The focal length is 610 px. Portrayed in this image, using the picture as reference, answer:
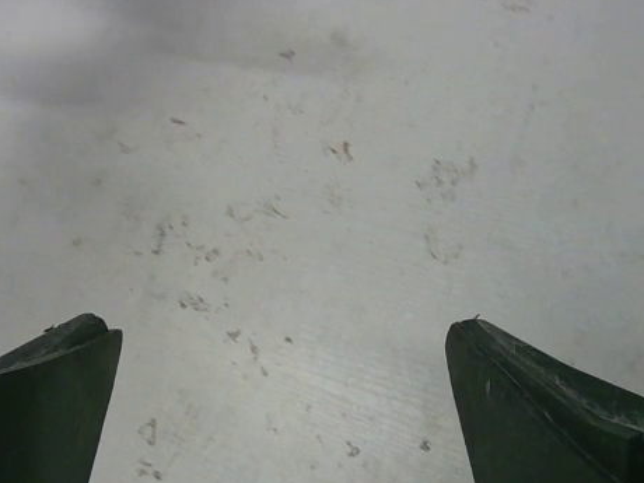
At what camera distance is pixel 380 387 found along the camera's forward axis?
32.7cm

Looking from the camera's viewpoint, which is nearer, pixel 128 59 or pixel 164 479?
pixel 164 479

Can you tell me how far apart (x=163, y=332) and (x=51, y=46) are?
0.920ft

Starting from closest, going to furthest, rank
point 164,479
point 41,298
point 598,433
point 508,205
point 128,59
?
point 598,433
point 164,479
point 508,205
point 41,298
point 128,59

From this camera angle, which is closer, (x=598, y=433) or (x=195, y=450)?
(x=598, y=433)

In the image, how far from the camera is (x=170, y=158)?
419 mm

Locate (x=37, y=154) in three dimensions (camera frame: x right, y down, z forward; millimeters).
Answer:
(-213, -65, 444)

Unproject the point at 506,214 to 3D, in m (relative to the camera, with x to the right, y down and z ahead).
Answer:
(0.106, -0.015, 0.357)

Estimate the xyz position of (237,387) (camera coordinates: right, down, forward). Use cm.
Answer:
(-4.8, 8.3, 34.1)

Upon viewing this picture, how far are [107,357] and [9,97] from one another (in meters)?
0.41

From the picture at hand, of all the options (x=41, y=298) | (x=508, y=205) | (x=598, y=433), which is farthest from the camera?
(x=41, y=298)

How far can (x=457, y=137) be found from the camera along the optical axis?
1.259 ft

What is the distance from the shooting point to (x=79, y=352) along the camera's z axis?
4.78 inches

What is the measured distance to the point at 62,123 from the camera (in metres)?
0.45

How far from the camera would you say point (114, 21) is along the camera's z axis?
48.8 centimetres

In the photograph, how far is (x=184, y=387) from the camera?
0.35m

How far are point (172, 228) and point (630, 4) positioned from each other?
0.33 m

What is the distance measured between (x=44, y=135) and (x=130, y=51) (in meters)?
0.09

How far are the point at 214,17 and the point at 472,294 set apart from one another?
29.1 centimetres

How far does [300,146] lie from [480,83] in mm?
123

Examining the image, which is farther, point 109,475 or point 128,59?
point 128,59

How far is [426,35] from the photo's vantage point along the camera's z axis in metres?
0.42

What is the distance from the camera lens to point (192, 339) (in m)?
0.36
